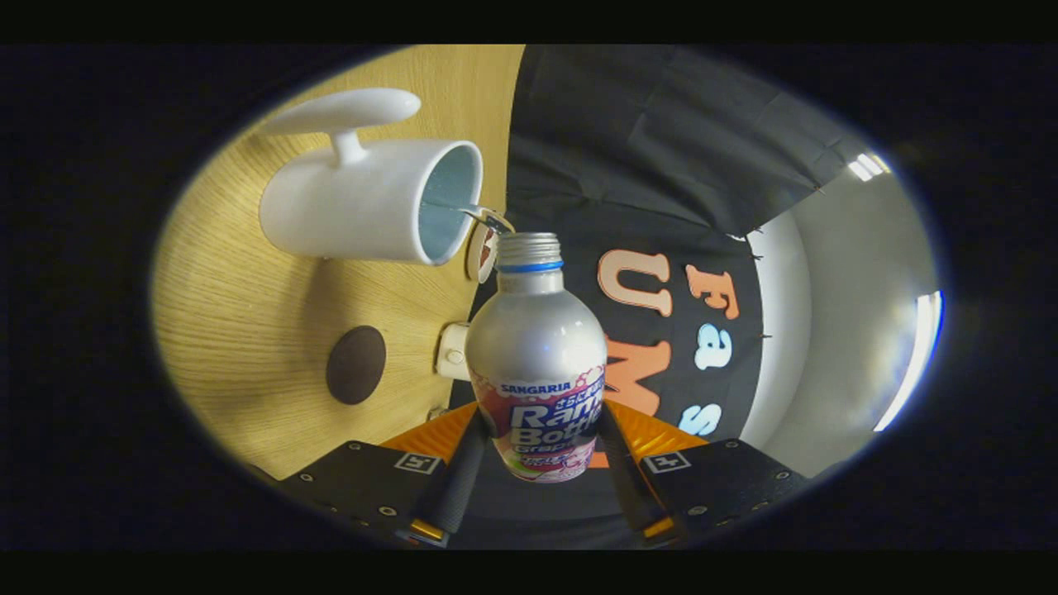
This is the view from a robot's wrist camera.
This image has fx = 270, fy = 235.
Input: After flipping this image so left swaps with right, is the white cup on the right or left?
A) right B) left
Output: A
Input: If a robot misplaced the bottle at 534,333 onto the white cup's location, which direction in the image fixes it, left or right?
A) right B) left
Output: A
